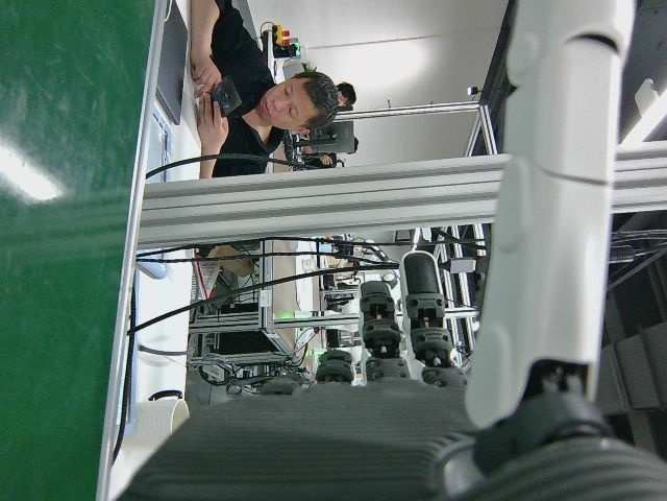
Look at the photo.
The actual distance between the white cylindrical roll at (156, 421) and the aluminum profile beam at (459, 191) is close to 61.3cm.
